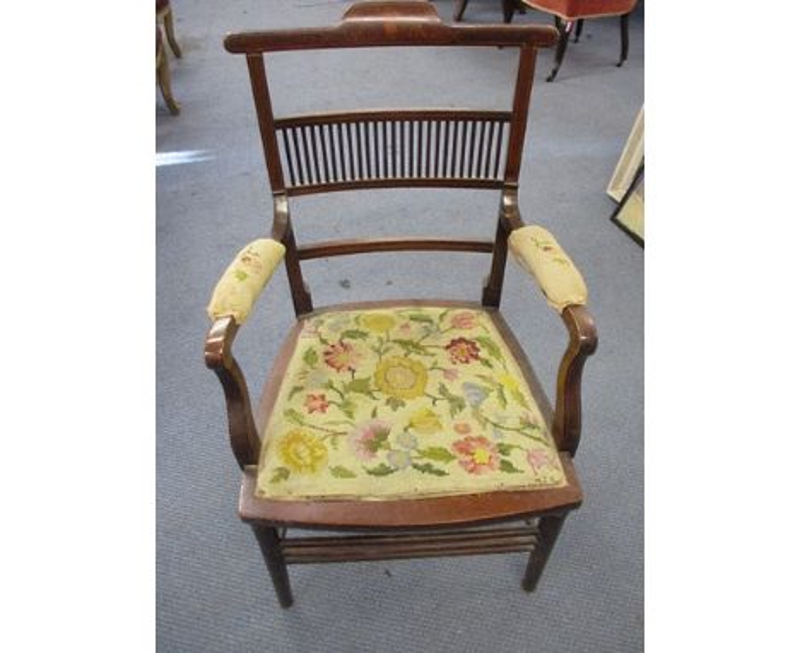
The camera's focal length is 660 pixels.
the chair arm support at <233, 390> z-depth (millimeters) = 944
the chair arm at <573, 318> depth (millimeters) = 955
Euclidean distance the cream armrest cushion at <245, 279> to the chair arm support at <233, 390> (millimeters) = 169
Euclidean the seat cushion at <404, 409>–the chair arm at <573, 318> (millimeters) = 313
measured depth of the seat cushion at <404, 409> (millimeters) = 1087
